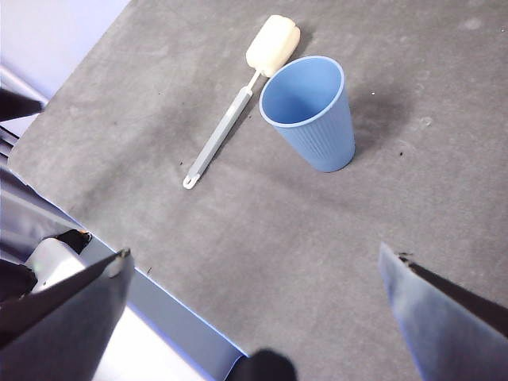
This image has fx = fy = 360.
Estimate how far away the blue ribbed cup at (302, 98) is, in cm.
37.3
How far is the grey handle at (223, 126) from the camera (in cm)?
50.9
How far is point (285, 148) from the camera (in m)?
0.45
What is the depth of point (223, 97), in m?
0.55
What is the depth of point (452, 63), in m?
0.40
